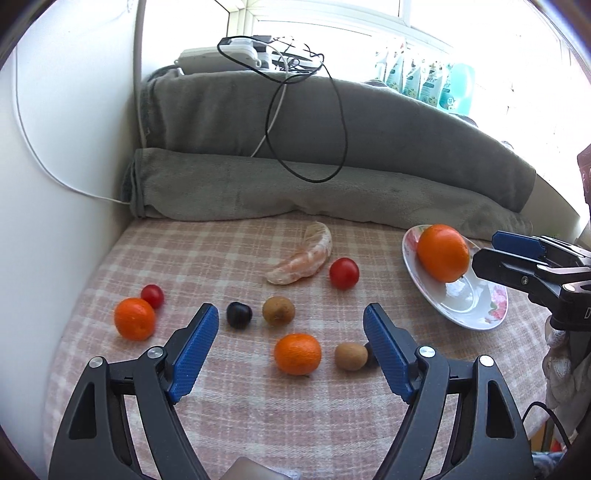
The spot at (158, 113) — depth (meters)? Leave out the unit. Answer: 0.259
How much distance separates the camera from the spot at (169, 113) (meters)? Leave out the unit. Answer: 0.262
The spot at (251, 181) further away than the spot at (406, 421)? Answer: Yes.
Looking at this photo, what's the depth of the spot at (430, 131) (meters)? Leave out the unit. Answer: 0.276
What depth does the camera see the spot at (182, 247) at (meters)? Leave out the unit. Answer: 0.261
Need depth of the spot at (120, 224) from the camera. Use meters. Leave out the unit. Answer: 0.274
